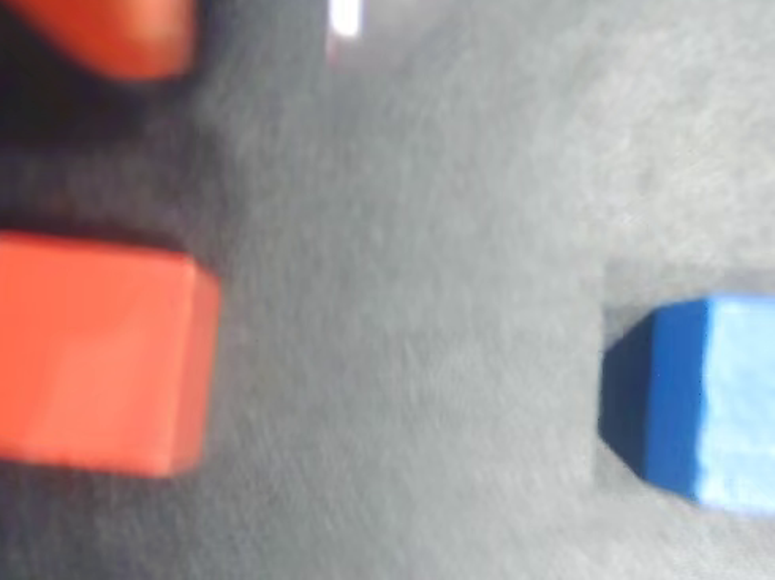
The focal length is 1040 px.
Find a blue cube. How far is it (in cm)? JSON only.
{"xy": [709, 421], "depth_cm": 11.2}
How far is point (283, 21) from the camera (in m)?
0.146
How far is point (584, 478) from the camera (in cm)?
13.0
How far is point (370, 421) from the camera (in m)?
0.134
